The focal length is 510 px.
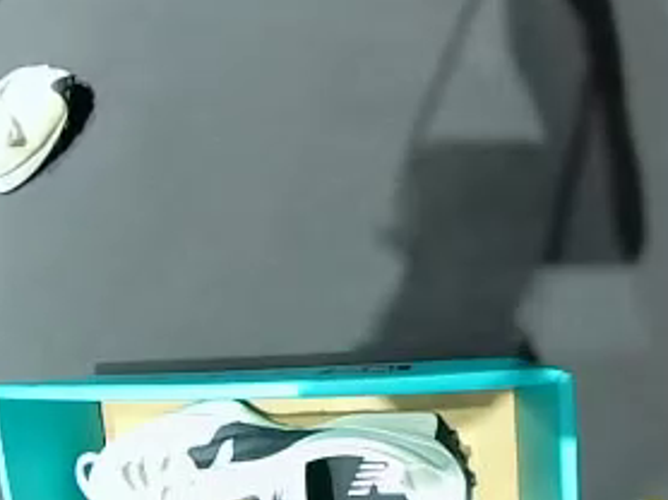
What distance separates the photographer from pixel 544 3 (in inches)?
15.97

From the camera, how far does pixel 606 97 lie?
38.0cm

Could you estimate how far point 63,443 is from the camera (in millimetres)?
359

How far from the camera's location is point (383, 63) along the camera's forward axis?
42.0 cm

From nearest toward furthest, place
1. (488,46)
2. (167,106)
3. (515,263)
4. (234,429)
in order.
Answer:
1. (234,429)
2. (515,263)
3. (488,46)
4. (167,106)

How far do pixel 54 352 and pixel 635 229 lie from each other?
53.5 centimetres

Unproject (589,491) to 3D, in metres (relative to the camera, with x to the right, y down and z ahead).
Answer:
(0.193, 0.188, 0.328)

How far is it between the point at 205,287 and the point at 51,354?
18.7cm

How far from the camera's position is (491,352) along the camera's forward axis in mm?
362

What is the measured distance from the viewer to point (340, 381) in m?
0.242

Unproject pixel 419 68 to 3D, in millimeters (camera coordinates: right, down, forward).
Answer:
(65, -156, 413)

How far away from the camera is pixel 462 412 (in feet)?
1.162

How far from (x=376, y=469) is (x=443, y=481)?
0.065 m

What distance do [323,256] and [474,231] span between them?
0.118 metres

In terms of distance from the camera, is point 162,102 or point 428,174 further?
point 162,102

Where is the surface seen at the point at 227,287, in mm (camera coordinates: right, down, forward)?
(-88, 28, 410)

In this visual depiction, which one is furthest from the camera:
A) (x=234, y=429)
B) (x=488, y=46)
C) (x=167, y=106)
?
(x=167, y=106)

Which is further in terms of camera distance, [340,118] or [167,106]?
[167,106]

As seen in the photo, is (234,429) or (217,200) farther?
(217,200)

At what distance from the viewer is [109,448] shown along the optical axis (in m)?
0.345

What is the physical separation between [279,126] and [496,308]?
0.234m

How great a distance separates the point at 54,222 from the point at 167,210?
0.142 m

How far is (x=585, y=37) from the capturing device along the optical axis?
0.393 meters
